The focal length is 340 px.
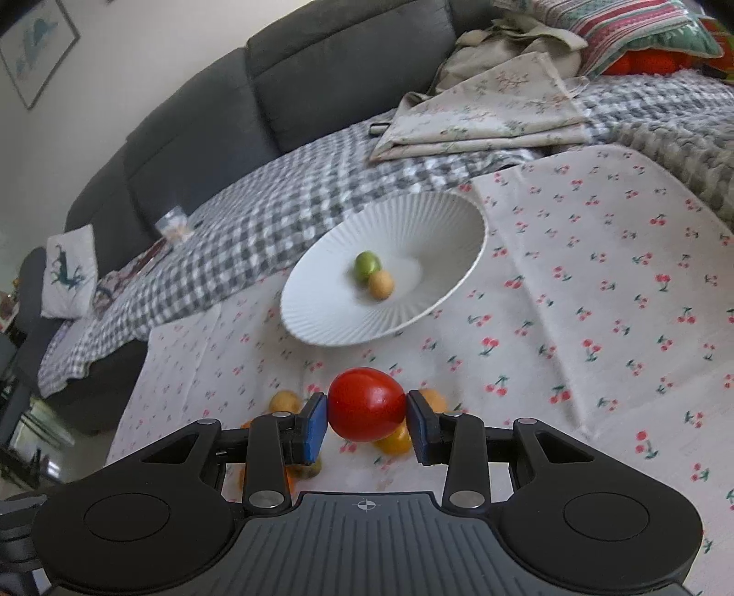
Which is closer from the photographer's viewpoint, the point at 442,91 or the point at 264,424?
the point at 264,424

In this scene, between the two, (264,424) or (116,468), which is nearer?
(116,468)

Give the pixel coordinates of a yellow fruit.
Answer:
(395,441)

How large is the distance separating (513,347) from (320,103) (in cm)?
82.9

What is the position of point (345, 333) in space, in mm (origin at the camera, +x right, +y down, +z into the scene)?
(-19, 14, 281)

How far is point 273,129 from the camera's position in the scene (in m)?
0.861

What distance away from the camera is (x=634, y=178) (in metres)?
0.248

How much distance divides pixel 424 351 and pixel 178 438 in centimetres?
21.7

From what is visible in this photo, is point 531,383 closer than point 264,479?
No

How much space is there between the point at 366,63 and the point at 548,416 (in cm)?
87.4

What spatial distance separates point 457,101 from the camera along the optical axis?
0.488 m

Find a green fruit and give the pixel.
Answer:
(367, 266)

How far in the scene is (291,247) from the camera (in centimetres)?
46.2

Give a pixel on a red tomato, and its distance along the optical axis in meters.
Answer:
(367, 404), 0.132 meters

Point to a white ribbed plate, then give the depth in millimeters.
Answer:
[413, 229], 366 millimeters

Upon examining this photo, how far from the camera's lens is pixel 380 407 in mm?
132

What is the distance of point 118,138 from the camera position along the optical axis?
1.012 meters

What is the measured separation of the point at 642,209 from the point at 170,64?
1.447 m

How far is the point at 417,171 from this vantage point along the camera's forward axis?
41.6 centimetres

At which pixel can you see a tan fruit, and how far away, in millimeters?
(382, 284), 325 millimeters

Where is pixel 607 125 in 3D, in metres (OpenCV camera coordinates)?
(0.318, -0.256, 0.320)

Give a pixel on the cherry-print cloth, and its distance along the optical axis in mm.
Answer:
(597, 284), 228 mm

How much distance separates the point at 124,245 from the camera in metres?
1.044
